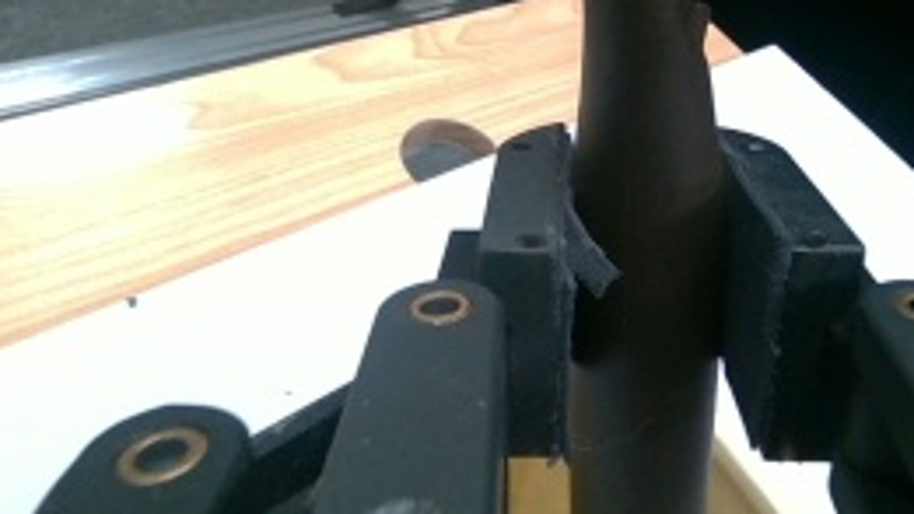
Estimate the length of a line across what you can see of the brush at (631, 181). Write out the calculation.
Real span ≈ 1.8 cm
Edge pixels: (571, 181), (725, 182)
Apparent span = √((725 − 571)² + (182 − 181)²) = 154 px
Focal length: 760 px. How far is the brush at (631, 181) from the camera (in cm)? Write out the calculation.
Distance from the camera = focal length × real span ÷ apparent span = 760 × 1.8 ÷ 154 = 8.9 cm
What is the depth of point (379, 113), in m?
0.36
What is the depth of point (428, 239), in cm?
29.6
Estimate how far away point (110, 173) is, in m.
0.29
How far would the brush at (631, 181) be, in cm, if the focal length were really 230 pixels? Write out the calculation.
Distance from the camera = focal length × real span ÷ apparent span = 230 × 1.8 ÷ 154 = 2.7 cm
